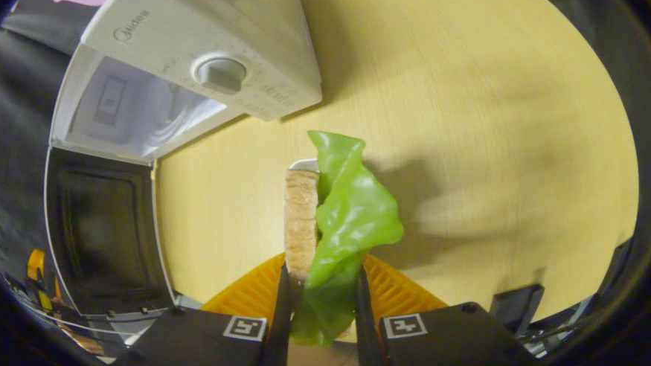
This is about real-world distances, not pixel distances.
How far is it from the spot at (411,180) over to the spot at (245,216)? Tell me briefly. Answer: Close to 21.9cm.
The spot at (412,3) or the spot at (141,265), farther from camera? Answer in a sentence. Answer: The spot at (141,265), it's more distant.
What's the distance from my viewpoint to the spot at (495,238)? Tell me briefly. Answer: Maybe 18.4cm.
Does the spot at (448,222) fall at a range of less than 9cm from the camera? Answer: no
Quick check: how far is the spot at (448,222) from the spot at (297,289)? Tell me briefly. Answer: ~16.3cm
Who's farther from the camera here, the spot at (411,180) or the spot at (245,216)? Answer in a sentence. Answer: I'd go with the spot at (245,216).
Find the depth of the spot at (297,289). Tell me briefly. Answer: About 11.4cm from the camera.
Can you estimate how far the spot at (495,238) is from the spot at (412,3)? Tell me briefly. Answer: Somewhere around 33.9cm.
